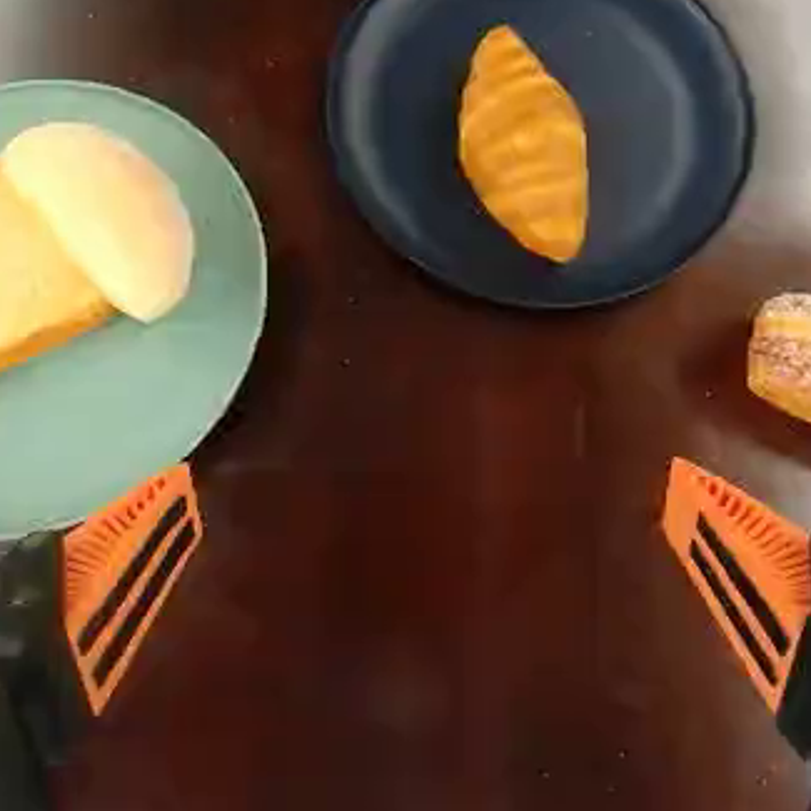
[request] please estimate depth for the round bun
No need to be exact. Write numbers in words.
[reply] Eleven inches.
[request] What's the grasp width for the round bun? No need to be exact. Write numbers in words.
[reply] Two inches.
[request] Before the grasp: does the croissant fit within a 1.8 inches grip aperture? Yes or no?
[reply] No.
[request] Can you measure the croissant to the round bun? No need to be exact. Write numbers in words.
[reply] Eight inches.
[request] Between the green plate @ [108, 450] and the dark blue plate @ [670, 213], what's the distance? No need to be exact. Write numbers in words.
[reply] Fourteen inches.
